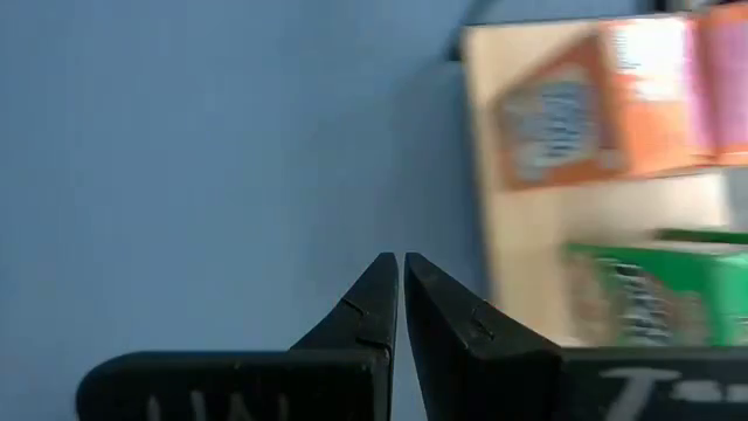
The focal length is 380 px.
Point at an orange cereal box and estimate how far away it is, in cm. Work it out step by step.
Location: (593, 112)
Edges: (592, 27), (608, 178)
Apparent size = √((608 − 592)² + (178 − 27)²) = 152 px
Physical size ≈ 7.1 cm
Depth = focal length × physical size / apparent size = 380 × 7.1 / 152 = 17.8 cm
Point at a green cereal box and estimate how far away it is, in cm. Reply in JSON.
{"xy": [658, 291], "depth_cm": 19.9}
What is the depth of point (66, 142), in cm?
30.3
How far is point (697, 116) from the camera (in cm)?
16.6
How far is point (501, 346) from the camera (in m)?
0.058
